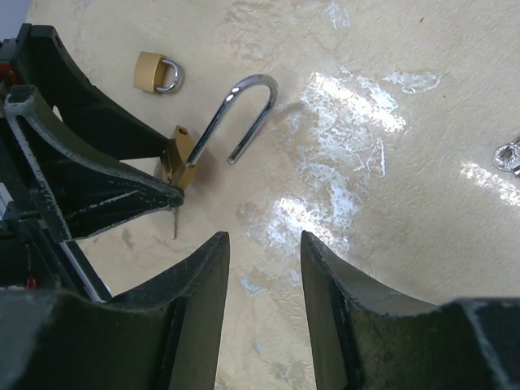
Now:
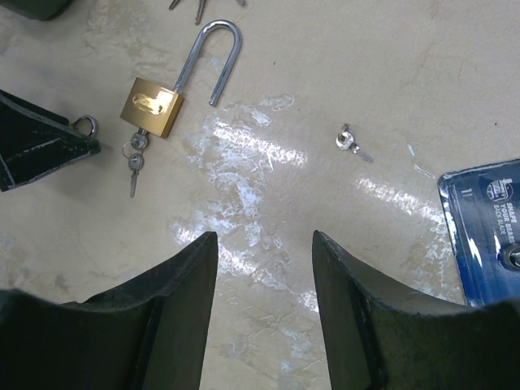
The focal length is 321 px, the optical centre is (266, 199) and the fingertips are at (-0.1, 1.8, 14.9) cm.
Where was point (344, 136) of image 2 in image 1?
[512, 151]
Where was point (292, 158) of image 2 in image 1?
[418, 165]
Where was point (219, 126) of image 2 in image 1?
[323, 101]
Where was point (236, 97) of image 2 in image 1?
[353, 63]
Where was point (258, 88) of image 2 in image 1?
[388, 56]
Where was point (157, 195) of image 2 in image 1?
[232, 172]
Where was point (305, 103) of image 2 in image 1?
[457, 88]
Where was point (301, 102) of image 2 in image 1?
[451, 86]
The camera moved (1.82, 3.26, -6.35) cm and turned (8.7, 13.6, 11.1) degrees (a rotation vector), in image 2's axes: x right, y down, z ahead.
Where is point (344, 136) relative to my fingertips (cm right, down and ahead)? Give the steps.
Same point in image 1: (512, 151)
Lens distortion: small
Corrected for the turn = (512, 151) rotated by (-8.7, -13.6, -11.1) degrees = (398, 170)
Disparity in x = 398 - 344 = 54 px
Pixels from centre = 398 - 266 = 132 px
Depth = (focal length * move right - pixels from centre * move ahead) / disparity = (321 * 1.82 - 132 * (-6.35)) / 54 = (584.22 - (-838.2)) / 54 = 1422.42 / 54 = 26.3 cm
Right of the camera = (x - centre x) * depth / focal length = (344 - 266) * 26.3 / 321 = 6.4 cm
Down from the camera = (y - centre y) * depth / focal length = (136 - 199) * 26.3 / 321 = -5.2 cm
Offset = (right, down, depth) - fingertips = (6.4, -5.2, 26.3) - (-0.1, 1.8, 14.9) = (6.5, -7.0, 11.4) cm
Between the fingers? no
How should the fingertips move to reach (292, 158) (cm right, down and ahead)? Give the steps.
Same point in image 1: (418, 165)
Lens distortion: small
Corrected for the turn = (418, 165) rotated by (-8.7, -13.6, -11.1) degrees = (328, 195)
Disparity in y = 195 - 158 = 37 px
Pixels from centre = 195 - 199 = -4 px
Depth = (focal length * move down - pixels from centre * move ahead) / disparity = (321 * 3.26 - (-4) * (-6.35)) / 37 = (1046.46 - 25.4) / 37 = 1021.06 / 37 = 27.6 cm
Right of the camera = (x - centre x) * depth / focal length = (292 - 266) * 27.6 / 321 = 2.2 cm
Down from the camera = (y - centre y) * depth / focal length = (158 - 199) * 27.6 / 321 = -3.5 cm
Offset = (right, down, depth) - fingertips = (2.2, -3.5, 27.6) - (-0.1, 1.8, 14.9) = (2.3, -5.3, 12.7) cm
Between the fingers? no
